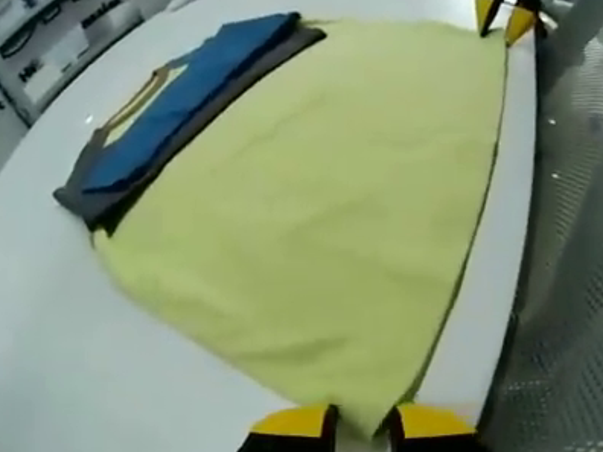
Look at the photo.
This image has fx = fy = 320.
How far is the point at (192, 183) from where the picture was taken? 22.1 cm.
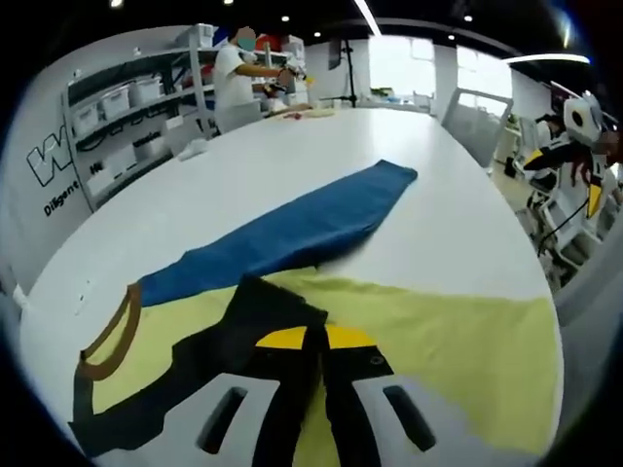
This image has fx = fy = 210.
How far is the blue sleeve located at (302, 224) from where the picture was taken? 23.2 cm.
